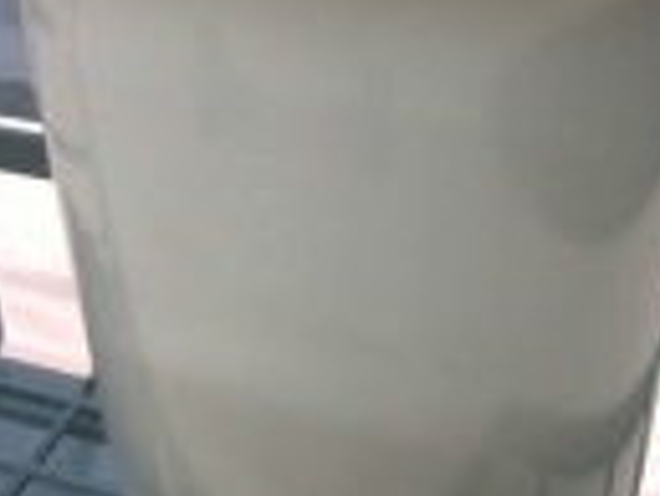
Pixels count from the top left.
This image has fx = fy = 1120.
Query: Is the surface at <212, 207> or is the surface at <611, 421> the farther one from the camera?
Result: The surface at <611, 421>.
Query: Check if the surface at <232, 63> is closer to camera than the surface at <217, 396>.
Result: Yep.
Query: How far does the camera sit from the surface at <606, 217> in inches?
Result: 4.4in.
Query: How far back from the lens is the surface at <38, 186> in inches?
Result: 15.8in.
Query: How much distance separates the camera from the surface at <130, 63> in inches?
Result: 4.0in.
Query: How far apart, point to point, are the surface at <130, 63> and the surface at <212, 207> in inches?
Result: 0.6in.
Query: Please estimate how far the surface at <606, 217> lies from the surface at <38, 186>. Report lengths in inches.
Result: 12.6in.
